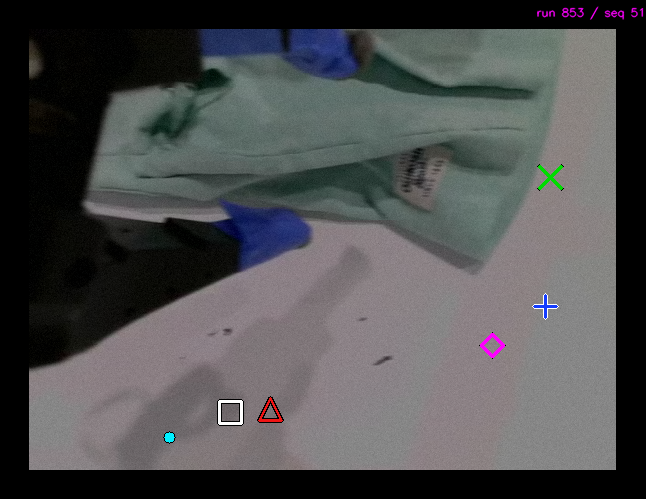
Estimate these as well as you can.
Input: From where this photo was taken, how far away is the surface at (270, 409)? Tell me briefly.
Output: Depth: 14.5 centimeters.
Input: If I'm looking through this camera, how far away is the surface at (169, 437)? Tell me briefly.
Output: 15.0 centimeters from the camera.
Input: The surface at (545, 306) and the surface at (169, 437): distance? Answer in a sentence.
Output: I'd say 14.5 centimeters.
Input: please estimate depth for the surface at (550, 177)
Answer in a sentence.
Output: I'd say 15.0 centimeters.
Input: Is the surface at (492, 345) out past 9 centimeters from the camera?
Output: yes
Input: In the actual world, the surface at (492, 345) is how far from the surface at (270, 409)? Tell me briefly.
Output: Roughly 8.2 centimeters in a straight line.
